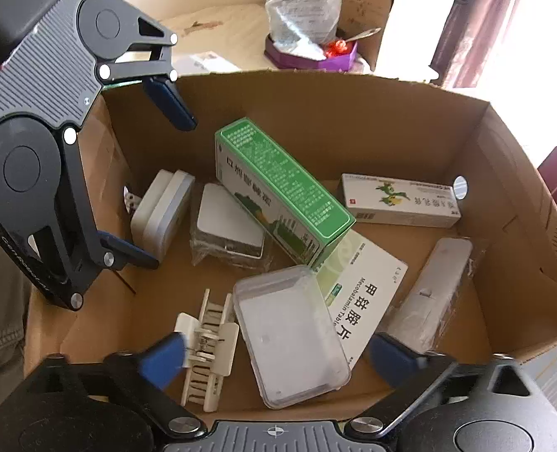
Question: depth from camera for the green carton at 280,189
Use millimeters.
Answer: 201 millimeters

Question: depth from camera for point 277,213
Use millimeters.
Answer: 213 millimeters

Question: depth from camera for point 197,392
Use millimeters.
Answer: 182 millimeters

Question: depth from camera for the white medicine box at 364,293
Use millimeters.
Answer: 230 millimeters

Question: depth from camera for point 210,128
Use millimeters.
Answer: 236 millimeters

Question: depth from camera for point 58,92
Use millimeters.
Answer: 100 millimeters

